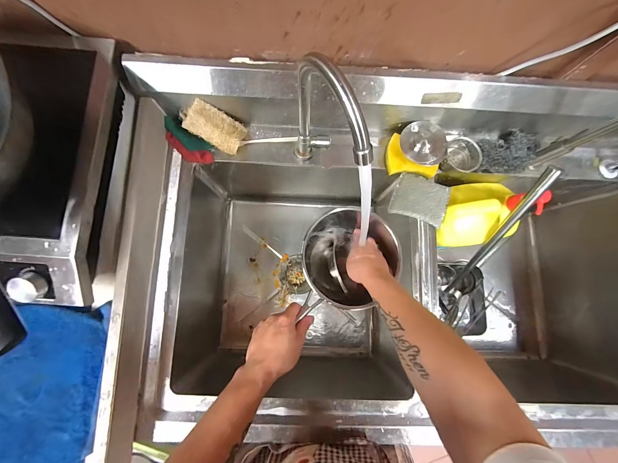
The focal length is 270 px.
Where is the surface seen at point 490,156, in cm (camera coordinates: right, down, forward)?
(36.5, -15.0, 54.8)

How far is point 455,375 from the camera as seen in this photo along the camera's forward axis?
0.999 ft

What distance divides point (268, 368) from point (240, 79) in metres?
0.464

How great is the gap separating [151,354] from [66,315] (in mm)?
152

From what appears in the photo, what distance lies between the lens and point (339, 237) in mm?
562

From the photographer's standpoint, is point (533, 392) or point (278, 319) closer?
point (278, 319)

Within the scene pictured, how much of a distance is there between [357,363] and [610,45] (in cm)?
80.6

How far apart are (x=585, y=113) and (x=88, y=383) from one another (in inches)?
40.40

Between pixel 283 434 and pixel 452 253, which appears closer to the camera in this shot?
pixel 283 434

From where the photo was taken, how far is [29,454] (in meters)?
0.437

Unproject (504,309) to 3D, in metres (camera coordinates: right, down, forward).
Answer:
(0.581, 0.232, 0.809)

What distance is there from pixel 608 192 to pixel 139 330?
3.497 feet

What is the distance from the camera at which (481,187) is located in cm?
61.0

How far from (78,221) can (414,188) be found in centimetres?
57.4

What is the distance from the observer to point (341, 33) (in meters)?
0.421

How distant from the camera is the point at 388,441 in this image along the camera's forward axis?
1.601 ft

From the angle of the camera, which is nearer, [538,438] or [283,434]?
[538,438]

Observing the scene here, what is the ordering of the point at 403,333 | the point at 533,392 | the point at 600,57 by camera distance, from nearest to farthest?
1. the point at 403,333
2. the point at 600,57
3. the point at 533,392

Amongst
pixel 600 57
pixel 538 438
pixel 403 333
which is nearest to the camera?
pixel 538 438

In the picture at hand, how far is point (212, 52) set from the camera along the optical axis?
47.1 cm

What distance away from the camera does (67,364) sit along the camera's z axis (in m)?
0.458

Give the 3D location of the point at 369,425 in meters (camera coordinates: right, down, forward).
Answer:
(0.109, 0.347, 0.487)

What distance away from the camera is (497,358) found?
0.769 m
